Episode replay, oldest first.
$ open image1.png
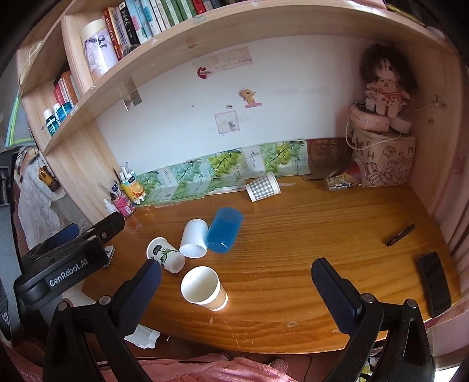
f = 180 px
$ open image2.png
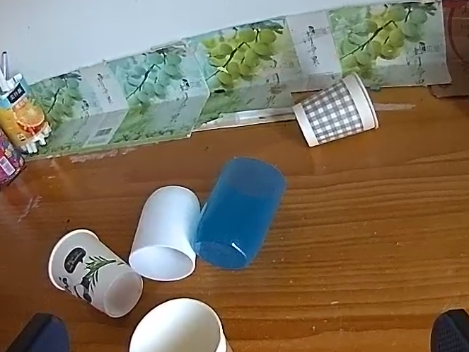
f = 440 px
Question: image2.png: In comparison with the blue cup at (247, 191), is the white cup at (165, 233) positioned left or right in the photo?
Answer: left

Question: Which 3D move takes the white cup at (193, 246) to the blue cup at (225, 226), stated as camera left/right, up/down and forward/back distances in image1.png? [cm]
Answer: right 7.8 cm, then up 5.2 cm, then forward 0.1 cm

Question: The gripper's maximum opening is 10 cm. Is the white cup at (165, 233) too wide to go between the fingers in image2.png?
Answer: no

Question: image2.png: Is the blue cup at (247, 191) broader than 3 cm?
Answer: yes

